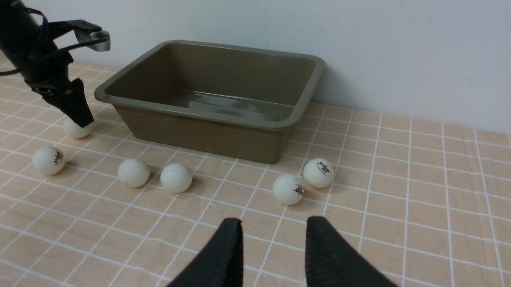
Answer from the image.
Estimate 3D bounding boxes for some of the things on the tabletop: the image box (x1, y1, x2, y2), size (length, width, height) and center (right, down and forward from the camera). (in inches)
- white ball: [272, 174, 305, 205], [1.5, 1.0, 1.5], [1.7, 2.5, 17.9] in
- white ball: [303, 158, 334, 189], [1.4, 1.0, 1.5], [3.2, 1.8, 18.7] in

